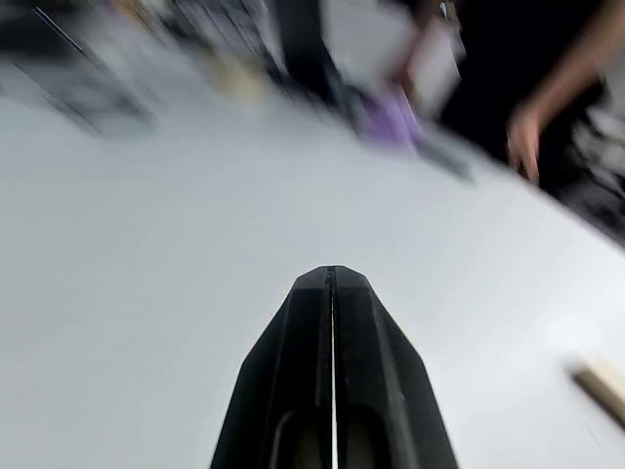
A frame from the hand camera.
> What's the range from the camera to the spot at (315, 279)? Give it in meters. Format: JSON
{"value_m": 0.083}
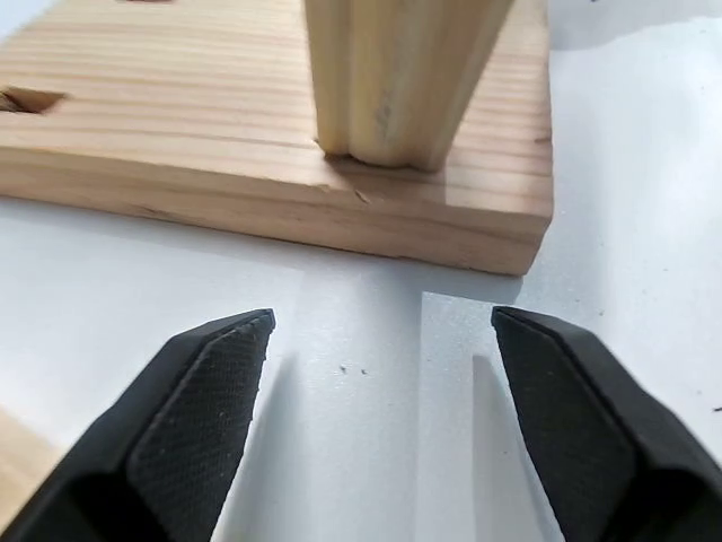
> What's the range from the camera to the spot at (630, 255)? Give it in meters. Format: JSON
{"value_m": 0.112}
